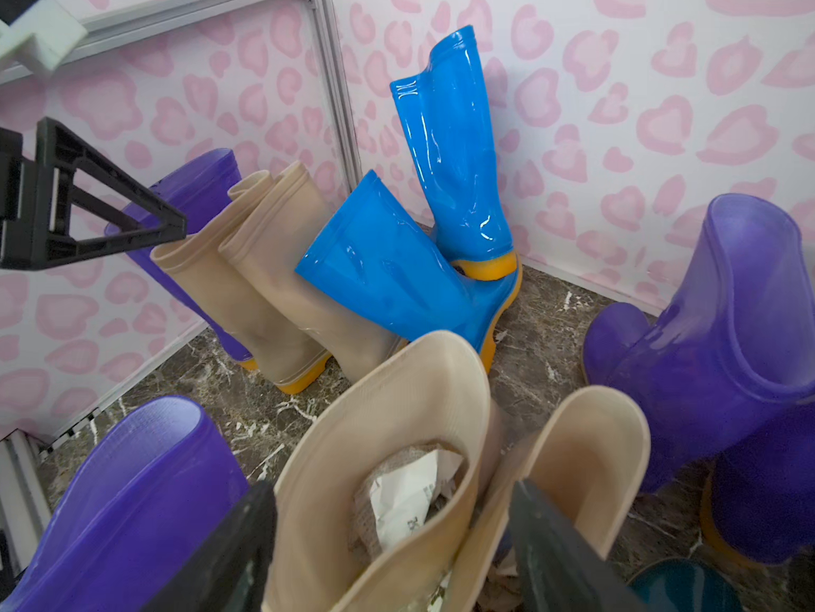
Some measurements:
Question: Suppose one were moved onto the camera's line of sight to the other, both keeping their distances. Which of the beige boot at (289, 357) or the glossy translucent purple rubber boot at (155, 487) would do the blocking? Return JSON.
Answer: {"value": "the glossy translucent purple rubber boot"}

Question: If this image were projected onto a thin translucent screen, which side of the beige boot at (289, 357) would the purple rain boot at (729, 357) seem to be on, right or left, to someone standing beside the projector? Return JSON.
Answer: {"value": "right"}

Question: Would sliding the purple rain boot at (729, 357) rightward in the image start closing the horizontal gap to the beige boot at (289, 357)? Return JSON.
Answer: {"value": "no"}

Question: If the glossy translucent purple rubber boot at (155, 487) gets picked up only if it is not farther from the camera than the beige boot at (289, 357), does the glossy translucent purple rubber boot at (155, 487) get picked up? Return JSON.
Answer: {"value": "yes"}

